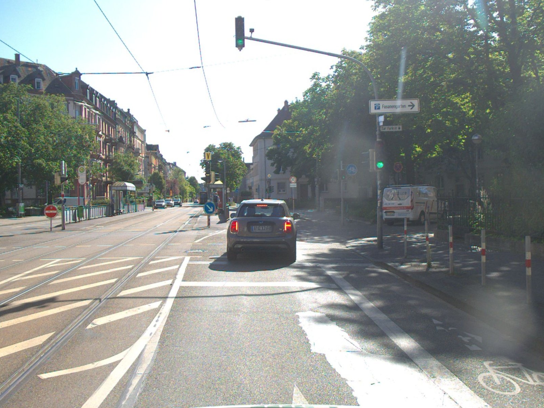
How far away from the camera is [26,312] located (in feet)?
23.5

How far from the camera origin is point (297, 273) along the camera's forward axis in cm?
1119

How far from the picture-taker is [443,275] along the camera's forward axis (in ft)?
34.0

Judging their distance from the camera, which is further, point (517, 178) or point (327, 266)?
point (517, 178)

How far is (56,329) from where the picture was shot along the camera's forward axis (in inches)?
250

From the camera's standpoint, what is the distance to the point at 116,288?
365 inches

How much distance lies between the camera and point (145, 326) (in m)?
6.60

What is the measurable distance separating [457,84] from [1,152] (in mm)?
37671

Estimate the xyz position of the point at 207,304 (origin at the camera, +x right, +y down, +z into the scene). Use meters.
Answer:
(-0.93, 1.39, 7.97)

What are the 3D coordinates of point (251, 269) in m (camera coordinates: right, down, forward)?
(-0.44, 1.33, 11.69)

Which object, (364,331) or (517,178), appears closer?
(364,331)

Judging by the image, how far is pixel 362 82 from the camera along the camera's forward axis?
33.6 metres

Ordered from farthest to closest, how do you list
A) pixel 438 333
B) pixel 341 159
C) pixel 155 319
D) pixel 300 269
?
1. pixel 341 159
2. pixel 300 269
3. pixel 155 319
4. pixel 438 333

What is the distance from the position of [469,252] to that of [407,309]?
652cm

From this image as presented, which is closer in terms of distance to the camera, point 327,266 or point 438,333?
point 438,333

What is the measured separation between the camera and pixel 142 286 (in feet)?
30.9

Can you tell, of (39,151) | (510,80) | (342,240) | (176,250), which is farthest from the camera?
(39,151)

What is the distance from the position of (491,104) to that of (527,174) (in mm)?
13119

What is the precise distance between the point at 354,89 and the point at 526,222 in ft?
71.0

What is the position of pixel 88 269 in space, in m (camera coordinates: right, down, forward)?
(-3.98, 1.34, 11.85)

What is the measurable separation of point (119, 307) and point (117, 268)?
174 inches

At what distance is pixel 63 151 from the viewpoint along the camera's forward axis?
5725 centimetres

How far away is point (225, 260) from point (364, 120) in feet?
75.0
